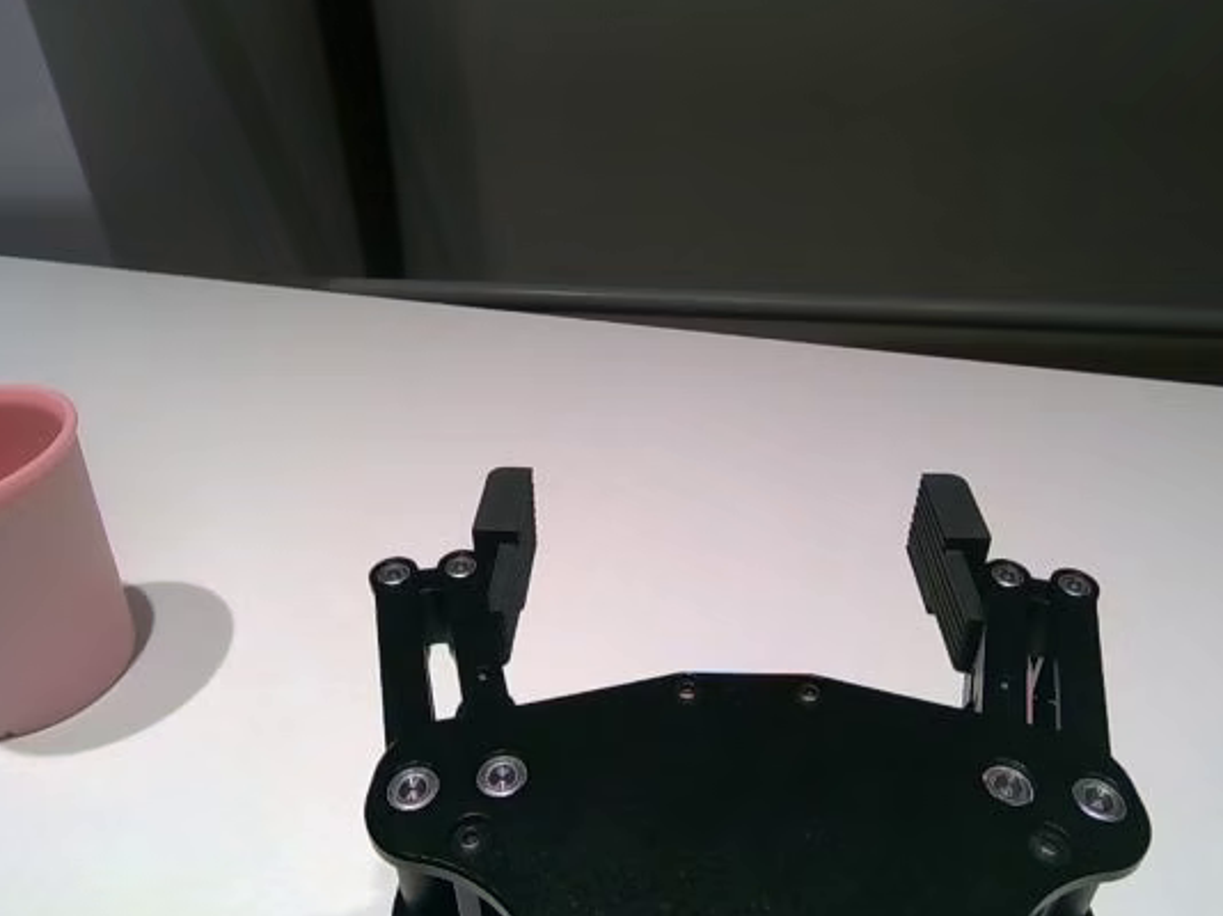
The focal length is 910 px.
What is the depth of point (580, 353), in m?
0.451
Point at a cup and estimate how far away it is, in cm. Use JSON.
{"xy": [3, 559], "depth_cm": 22.8}
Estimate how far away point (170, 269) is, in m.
0.680
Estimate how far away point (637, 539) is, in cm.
33.2
